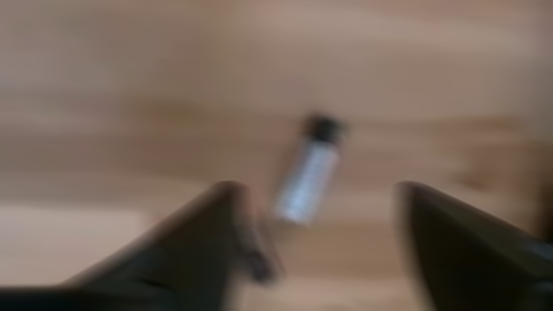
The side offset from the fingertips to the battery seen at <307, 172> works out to 0.2 cm to the left.
